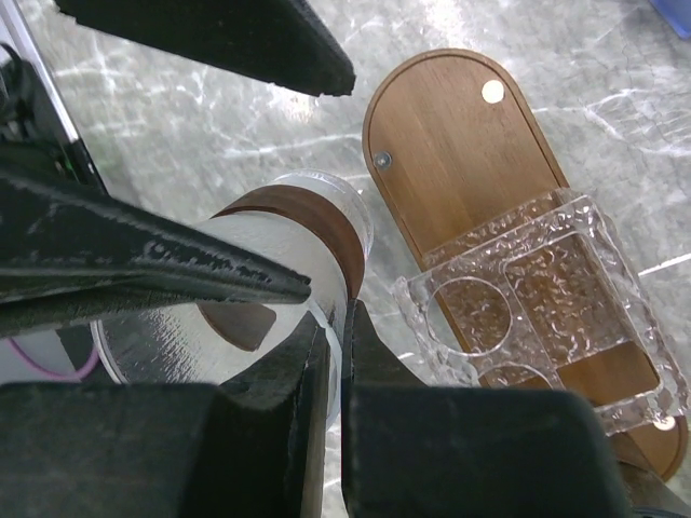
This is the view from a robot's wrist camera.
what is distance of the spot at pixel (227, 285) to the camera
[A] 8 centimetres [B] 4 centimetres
A
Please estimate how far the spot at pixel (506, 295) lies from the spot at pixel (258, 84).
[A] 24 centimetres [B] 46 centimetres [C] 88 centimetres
A
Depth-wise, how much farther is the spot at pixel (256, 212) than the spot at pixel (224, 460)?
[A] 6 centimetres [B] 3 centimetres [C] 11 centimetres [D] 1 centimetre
C
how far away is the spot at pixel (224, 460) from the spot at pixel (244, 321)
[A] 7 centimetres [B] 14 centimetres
B
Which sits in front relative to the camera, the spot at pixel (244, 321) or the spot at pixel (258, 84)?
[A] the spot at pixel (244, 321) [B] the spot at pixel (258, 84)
A
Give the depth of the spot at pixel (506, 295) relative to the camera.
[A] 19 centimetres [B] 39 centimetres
A
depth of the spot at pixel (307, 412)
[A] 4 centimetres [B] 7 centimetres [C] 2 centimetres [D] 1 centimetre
B
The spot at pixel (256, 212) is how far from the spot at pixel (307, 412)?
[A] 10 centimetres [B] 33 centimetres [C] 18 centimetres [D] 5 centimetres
A
